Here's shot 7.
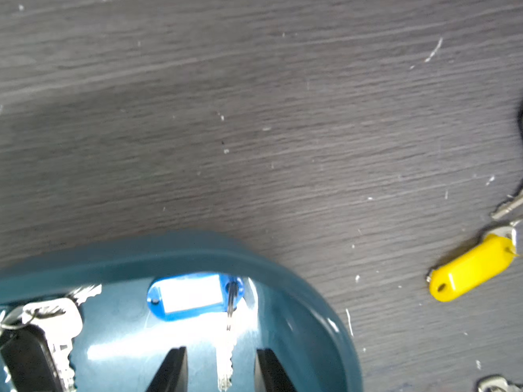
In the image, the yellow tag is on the right.
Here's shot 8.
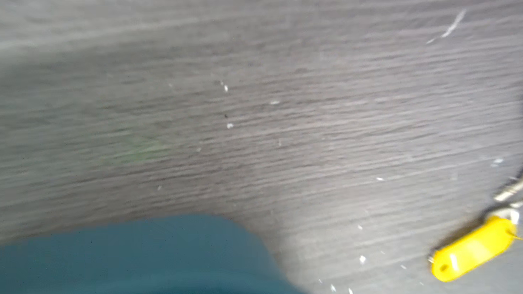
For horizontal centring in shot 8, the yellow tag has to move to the left.
